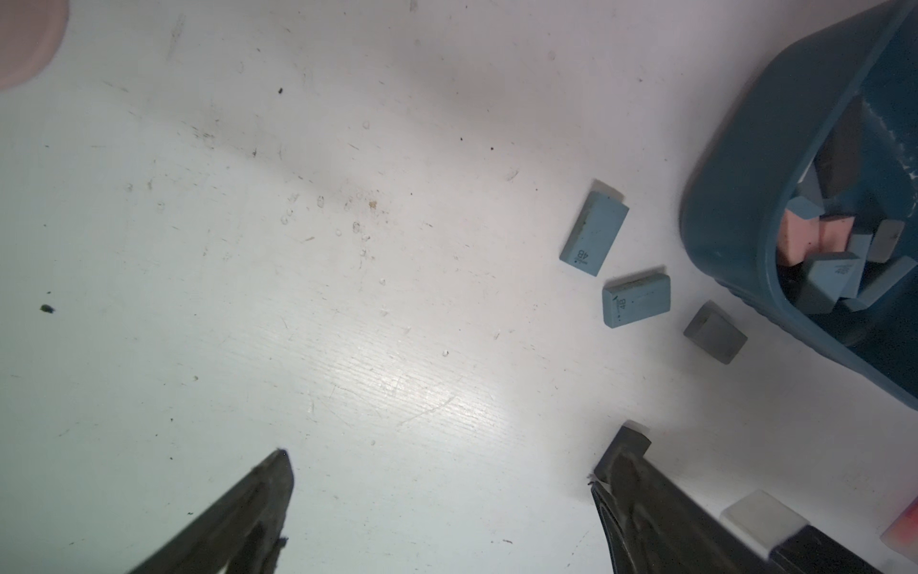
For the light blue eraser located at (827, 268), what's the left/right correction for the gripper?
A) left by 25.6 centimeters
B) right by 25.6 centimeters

B

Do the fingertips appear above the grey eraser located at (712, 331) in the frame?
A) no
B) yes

A

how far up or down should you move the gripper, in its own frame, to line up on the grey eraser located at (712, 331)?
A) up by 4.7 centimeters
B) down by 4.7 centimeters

B

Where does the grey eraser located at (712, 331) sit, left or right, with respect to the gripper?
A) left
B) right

B

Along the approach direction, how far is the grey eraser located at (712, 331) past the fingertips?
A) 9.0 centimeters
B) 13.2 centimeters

B

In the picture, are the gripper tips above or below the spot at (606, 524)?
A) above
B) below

A

